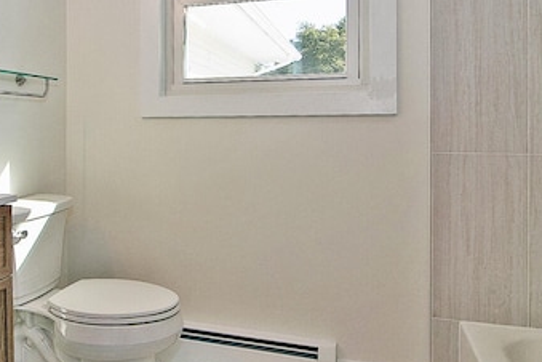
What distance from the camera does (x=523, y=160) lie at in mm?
2043

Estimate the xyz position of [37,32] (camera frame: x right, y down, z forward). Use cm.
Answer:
(-103, -65, 211)

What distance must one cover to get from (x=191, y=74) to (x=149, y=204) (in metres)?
0.64

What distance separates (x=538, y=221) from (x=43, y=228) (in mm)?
1830

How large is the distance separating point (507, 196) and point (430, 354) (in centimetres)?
66

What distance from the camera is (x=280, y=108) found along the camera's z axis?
7.17ft

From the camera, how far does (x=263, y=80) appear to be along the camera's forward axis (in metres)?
2.30

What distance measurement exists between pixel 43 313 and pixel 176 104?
102cm

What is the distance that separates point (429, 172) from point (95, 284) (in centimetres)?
137

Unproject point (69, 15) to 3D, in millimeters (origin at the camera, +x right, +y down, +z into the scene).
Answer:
(-975, -804, 2334)

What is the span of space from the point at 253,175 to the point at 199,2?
0.84 m

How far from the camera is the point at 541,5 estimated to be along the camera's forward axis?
1.97 meters

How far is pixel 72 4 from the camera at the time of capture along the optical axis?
91.6 inches

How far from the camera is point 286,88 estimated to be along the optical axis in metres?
2.27

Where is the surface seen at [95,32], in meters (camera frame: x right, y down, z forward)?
(-0.84, -0.71, 2.33)

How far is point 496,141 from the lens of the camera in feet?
6.73

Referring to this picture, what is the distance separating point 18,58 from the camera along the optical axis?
1995mm

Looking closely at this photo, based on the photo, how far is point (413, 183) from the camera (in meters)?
2.13
